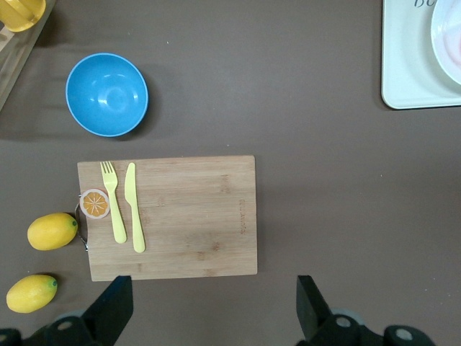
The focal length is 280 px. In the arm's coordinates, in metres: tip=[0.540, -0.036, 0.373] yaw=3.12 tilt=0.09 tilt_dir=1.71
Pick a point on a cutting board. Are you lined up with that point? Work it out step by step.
Cutting board: pixel (197, 201)
Going straight down, the gripper lands at: (224, 174)
Error right in the picture ≈ -0.051 m
Error up in the picture ≈ -0.051 m
Picture right, in the arm's axes = (cos(yaw), sin(yaw)) = (cos(3.12), sin(3.12)) = (-1.000, 0.022)
Picture up, in the arm's axes = (-sin(yaw), cos(yaw)) = (-0.022, -1.000)
Move = error right · picture right + error up · picture up = -0.051 · (-1.000, 0.022) + (-0.051) · (-0.022, -1.000) = (0.052, 0.050) m
Goal = tip + move = (0.540, -0.036) + (0.052, 0.050) = (0.592, 0.014) m
Length of the move = √(0.052² + 0.050²) = 0.072 m
Lined up (within 0.02 m)? 0.072 ≥ 0.02, so no
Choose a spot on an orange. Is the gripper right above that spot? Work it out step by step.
Orange: pixel (95, 207)
Going straight down, the gripper lands at: (224, 174)
Error right in the picture ≈ -0.244 m
Error up in the picture ≈ -0.055 m
Picture right, in the arm's axes = (cos(yaw), sin(yaw)) = (cos(3.12), sin(3.12)) = (-1.000, 0.022)
Picture up, in the arm's axes = (-sin(yaw), cos(yaw)) = (-0.022, -1.000)
Move = error right · picture right + error up · picture up = -0.244 · (-1.000, 0.022) + (-0.055) · (-0.022, -1.000) = (0.245, 0.050) m
Goal = tip + move = (0.540, -0.036) + (0.245, 0.050) = (0.785, 0.014) m
Length of the move = √(0.245² + 0.050²) = 0.250 m
Lined up (within 0.02 m)? 0.250 ≥ 0.02, so no
